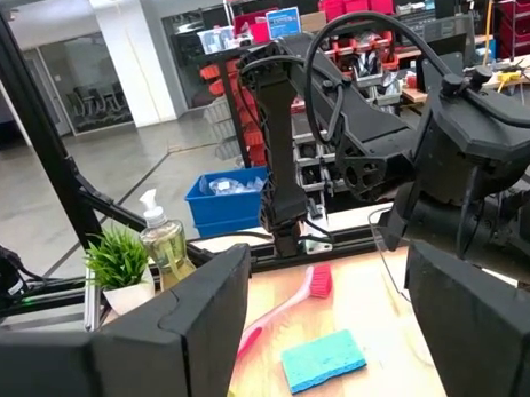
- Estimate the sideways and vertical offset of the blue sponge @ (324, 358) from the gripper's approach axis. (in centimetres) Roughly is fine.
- right: 4 cm / down: 32 cm
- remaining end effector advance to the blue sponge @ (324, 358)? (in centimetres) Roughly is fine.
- around 28 cm
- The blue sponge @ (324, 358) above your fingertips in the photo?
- no
